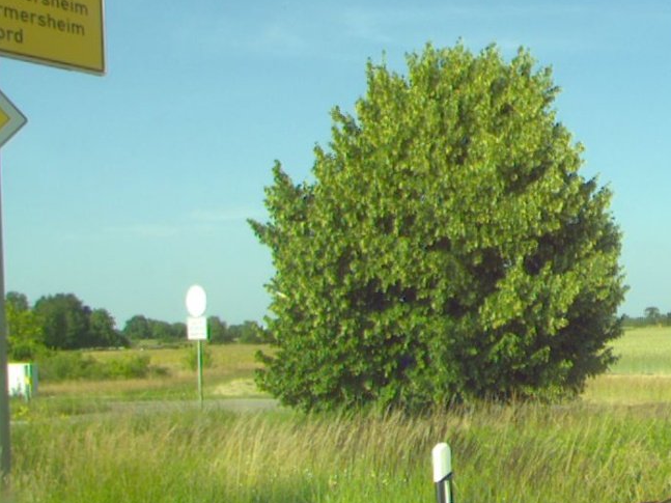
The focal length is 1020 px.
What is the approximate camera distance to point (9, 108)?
11318 mm

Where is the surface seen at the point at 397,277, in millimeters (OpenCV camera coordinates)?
(1097, 414, 17609)

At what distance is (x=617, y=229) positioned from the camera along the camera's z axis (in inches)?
742

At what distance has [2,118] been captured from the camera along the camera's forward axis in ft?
36.9

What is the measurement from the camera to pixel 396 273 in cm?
1761

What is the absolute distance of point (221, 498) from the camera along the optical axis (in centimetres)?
859

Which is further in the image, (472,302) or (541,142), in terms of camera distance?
(541,142)

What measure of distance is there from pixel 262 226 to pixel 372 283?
2.28 m

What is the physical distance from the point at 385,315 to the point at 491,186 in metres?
2.89

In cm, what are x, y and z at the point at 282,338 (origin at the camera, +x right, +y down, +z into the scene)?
(-88, 150, 1853)

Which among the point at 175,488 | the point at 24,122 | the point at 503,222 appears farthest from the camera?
the point at 503,222

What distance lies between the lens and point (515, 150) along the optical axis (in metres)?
18.0

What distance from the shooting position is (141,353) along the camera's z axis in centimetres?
6948

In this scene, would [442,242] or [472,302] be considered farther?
[442,242]

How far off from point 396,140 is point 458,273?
252 centimetres

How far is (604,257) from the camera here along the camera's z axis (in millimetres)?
17688

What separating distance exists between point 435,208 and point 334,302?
2366 mm

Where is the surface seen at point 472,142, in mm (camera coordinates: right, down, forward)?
(2482, -1880, 18244)

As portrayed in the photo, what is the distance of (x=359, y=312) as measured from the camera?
18.1 meters

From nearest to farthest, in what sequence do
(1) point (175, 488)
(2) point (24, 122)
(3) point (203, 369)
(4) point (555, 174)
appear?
1. (1) point (175, 488)
2. (2) point (24, 122)
3. (4) point (555, 174)
4. (3) point (203, 369)

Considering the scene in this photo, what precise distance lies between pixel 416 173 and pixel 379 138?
1.27 metres

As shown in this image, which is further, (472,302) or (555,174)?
(555,174)

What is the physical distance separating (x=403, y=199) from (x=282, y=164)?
2.43 m
